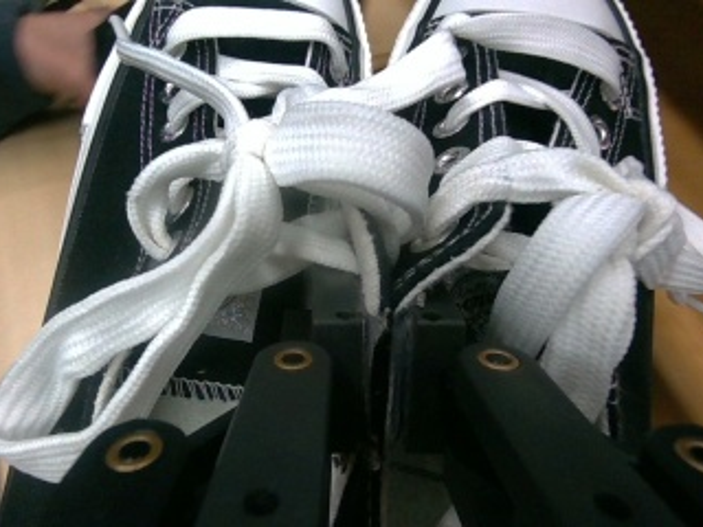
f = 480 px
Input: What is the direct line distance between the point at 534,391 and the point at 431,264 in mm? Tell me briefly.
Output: ~33 millimetres
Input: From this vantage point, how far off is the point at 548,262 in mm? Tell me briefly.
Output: Approximately 91 millimetres.
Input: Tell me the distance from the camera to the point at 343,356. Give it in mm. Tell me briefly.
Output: The camera is 83 millimetres from the point at 343,356.
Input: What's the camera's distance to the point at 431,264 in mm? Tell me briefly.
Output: Roughly 95 millimetres.
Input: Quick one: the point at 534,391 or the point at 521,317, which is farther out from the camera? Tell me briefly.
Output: The point at 521,317 is more distant.
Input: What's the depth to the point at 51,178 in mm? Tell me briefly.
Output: I'd say 380 millimetres.
